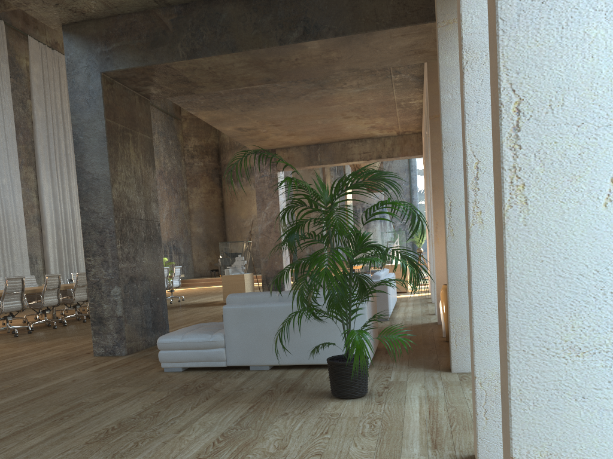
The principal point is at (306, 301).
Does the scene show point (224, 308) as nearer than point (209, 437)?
No

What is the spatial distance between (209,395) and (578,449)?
3.07 m

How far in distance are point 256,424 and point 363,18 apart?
4.26m

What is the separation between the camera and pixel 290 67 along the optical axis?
6.19 metres

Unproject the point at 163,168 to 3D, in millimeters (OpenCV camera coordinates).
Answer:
(-7019, -6514, 25862)

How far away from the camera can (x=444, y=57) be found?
4.12 meters

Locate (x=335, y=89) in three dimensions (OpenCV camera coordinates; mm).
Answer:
(496, -3603, 8987)

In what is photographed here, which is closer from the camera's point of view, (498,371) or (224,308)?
(498,371)

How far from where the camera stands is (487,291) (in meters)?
2.36

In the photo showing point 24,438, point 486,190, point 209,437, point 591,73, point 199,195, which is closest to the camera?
point 591,73

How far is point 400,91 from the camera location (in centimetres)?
932

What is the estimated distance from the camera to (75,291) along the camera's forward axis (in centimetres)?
1066

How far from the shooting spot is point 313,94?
9139 mm

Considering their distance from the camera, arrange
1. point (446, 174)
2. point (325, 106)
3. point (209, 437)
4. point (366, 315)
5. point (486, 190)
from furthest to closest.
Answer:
point (325, 106), point (366, 315), point (446, 174), point (209, 437), point (486, 190)

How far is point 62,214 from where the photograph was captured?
17991 mm

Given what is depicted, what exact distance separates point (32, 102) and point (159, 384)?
16158mm

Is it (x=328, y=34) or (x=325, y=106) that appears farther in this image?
(x=325, y=106)

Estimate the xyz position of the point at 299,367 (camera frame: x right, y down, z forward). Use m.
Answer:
(-0.07, 0.63, 4.90)

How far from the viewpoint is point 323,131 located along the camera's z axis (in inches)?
467

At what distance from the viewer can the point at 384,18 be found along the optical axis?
5291mm

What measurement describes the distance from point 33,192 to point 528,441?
60.9 ft

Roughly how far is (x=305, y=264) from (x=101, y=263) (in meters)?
3.67

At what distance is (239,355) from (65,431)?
182cm
